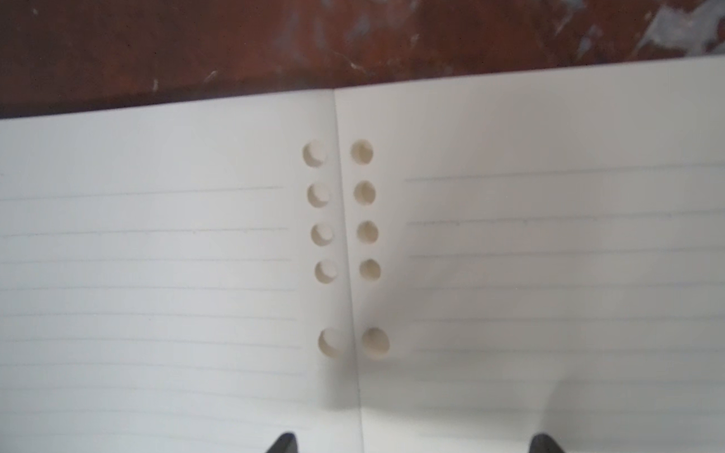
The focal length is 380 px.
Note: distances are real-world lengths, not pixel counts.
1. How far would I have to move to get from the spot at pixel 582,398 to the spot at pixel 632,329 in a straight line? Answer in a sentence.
The distance of the spot at pixel 582,398 from the spot at pixel 632,329 is about 0.022 m.
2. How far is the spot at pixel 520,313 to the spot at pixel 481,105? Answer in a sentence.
The spot at pixel 520,313 and the spot at pixel 481,105 sit about 0.051 m from each other.
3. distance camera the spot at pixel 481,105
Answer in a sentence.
Measured from the camera, the spot at pixel 481,105 is 0.088 m away.
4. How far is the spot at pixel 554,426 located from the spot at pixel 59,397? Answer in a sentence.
The distance separating the spot at pixel 554,426 and the spot at pixel 59,397 is roughly 0.161 m.
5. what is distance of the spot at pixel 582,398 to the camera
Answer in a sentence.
Looking through the camera, the spot at pixel 582,398 is about 0.094 m away.
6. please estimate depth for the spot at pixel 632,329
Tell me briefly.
The spot at pixel 632,329 sits 0.087 m from the camera.
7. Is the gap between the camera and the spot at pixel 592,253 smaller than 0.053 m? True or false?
false
